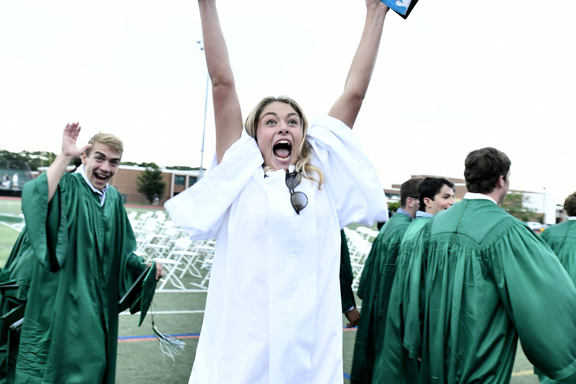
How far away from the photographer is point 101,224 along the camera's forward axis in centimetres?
334

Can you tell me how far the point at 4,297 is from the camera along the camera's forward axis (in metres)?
3.99

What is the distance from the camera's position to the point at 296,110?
183 cm

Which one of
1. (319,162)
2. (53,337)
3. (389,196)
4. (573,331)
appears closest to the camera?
(319,162)

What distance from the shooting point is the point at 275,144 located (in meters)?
1.77

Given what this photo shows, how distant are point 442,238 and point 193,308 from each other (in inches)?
219

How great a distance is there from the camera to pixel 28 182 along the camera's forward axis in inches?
121

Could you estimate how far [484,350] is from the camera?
2.64m

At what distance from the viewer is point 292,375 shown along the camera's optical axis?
1547 millimetres

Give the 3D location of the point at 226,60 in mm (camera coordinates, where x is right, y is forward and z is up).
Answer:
(-209, 1743, 446)

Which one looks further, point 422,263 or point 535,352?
point 422,263

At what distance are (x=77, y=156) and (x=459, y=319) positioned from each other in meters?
2.28

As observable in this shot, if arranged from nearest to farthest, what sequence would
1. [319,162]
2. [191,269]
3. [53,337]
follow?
[319,162] < [53,337] < [191,269]

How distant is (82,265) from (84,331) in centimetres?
40

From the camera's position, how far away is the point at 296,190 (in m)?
1.66

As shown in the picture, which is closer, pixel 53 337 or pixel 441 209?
pixel 53 337

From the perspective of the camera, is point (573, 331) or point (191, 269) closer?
point (573, 331)

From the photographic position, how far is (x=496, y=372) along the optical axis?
263 cm

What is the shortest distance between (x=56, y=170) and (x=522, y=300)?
101 inches

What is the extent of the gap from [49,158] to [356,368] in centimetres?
5029

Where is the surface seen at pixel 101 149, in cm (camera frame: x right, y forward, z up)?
(-121, 334, 28)

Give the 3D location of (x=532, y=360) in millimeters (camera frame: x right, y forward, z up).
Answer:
(1244, 2634, -857)

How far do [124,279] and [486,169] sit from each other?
2.47 meters
